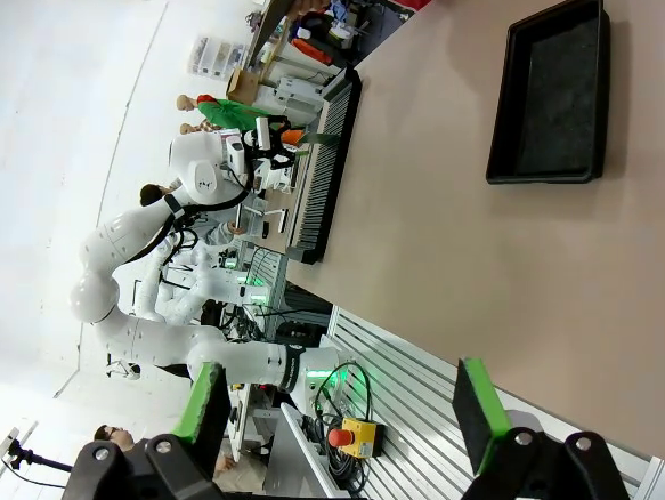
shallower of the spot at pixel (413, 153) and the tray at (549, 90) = The tray at (549, 90).
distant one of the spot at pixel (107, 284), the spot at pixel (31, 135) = The spot at pixel (31, 135).
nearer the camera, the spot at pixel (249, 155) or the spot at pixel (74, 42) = The spot at pixel (249, 155).
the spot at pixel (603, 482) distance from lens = 6.9cm.
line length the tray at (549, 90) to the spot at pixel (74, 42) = 582.9cm.
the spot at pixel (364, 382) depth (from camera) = 92.4cm.
